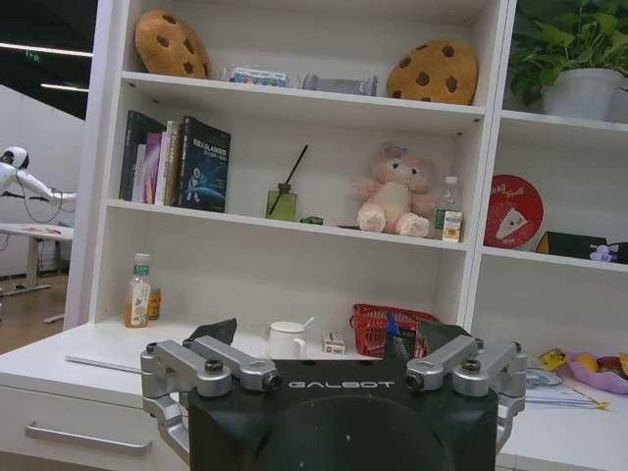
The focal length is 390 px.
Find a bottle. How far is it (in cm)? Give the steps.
Pixel: (138, 294)
Edges: (135, 327), (142, 253)
Span in pixels = sqrt((142 - 135)**2 + (327 - 253)**2) = 74 px
True span ~ 20.1 cm
Distance from the camera = focal length * true span / span in pixels = 390 * 20.1 / 74 = 105.9 cm
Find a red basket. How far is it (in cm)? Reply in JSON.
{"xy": [369, 321], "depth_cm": 103.5}
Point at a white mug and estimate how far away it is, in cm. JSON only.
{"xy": [287, 343], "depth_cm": 87.5}
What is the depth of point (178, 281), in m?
1.263
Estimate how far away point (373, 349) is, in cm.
105.3
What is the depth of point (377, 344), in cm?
105.0
